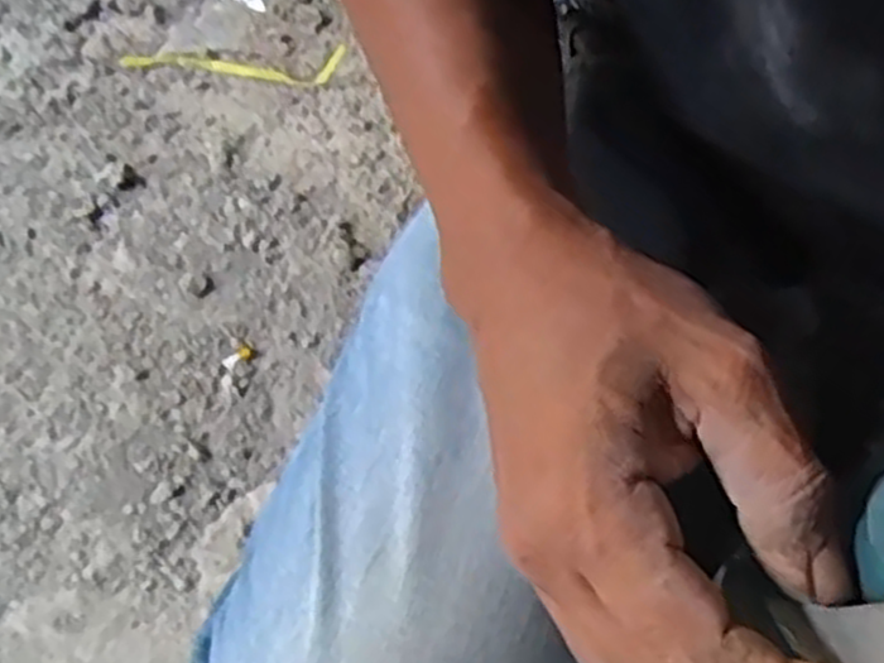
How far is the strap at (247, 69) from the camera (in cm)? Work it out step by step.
Edge pixels: (118, 63), (346, 55)
Physical size ~ 23.5 cm
Apparent size = sqrt((346 - 118)**2 + (63 - 55)**2) = 228 px
Focal length ~ 980 px
Depth = focal length * physical size / apparent size = 980 * 23.5 / 228 = 101.0 cm
